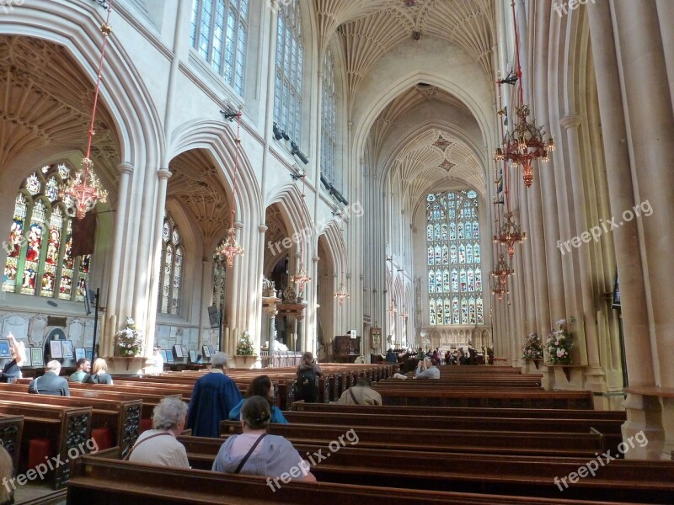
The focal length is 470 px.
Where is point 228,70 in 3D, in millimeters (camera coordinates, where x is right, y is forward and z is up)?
(-3220, 14062, 5425)

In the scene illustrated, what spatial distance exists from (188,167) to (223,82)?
3038mm

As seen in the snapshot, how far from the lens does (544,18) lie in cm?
822

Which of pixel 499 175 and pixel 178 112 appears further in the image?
pixel 499 175

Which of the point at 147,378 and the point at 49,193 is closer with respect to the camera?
the point at 147,378

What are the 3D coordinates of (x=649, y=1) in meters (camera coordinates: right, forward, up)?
(2.84, 4.29, 2.28)

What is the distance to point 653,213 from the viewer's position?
4.01 metres

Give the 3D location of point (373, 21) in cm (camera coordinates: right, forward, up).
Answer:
(179, 2309, 1130)

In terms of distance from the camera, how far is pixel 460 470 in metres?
2.25

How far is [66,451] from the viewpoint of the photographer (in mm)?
3980

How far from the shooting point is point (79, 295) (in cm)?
1433

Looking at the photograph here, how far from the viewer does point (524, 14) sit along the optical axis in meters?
10.6

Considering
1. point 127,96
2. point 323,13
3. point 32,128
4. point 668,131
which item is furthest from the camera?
point 323,13

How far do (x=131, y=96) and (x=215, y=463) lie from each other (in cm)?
941

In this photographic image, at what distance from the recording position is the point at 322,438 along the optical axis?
329cm

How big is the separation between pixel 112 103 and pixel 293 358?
1087cm

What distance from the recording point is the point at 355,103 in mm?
25031

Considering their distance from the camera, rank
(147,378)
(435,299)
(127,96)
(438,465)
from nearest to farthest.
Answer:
(438,465) → (147,378) → (127,96) → (435,299)

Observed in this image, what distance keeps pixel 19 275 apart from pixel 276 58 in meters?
10.6

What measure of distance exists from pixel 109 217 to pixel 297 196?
6388 millimetres

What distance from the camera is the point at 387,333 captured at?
97.5 feet

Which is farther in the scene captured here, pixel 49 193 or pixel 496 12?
pixel 496 12

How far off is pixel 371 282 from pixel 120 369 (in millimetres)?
18893
